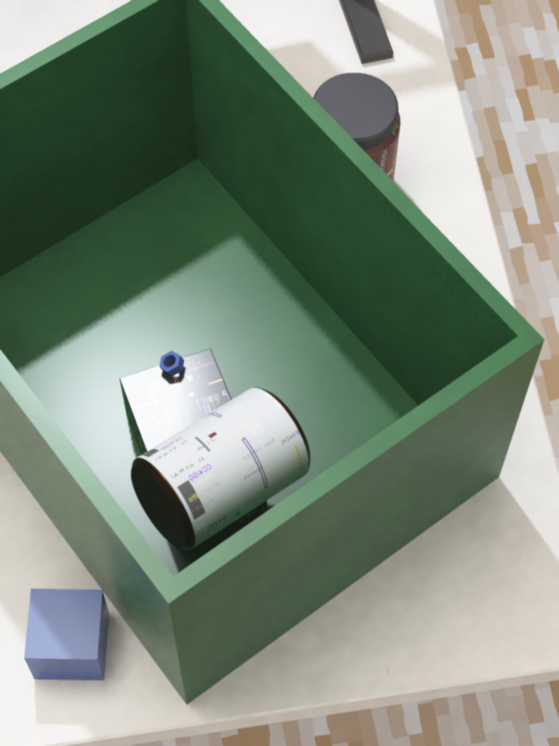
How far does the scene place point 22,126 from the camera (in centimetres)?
112.3

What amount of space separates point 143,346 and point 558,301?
103.2 centimetres

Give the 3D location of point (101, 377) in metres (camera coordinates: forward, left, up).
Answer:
(1.211, 0.144, -0.003)

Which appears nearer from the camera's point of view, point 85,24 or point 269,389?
point 269,389

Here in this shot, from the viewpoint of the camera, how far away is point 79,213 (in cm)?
126.0

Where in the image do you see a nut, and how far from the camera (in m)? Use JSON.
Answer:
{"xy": [167, 361], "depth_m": 1.141}

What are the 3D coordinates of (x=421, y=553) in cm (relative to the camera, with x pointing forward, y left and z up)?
(114.5, -10.8, -13.7)

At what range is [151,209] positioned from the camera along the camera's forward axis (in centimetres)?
128.8

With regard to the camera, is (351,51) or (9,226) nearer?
(9,226)

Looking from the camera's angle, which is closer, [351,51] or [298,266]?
[298,266]

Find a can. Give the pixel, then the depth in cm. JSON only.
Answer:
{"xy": [220, 468], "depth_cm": 102.5}

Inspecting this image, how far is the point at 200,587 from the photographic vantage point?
0.910 metres

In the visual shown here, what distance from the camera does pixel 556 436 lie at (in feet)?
6.637

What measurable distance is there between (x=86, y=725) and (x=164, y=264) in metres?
0.391

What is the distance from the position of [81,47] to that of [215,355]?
0.271m

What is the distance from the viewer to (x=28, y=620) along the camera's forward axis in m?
1.065

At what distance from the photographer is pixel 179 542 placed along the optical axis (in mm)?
1042

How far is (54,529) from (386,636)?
26.6 cm

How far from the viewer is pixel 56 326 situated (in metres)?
1.233
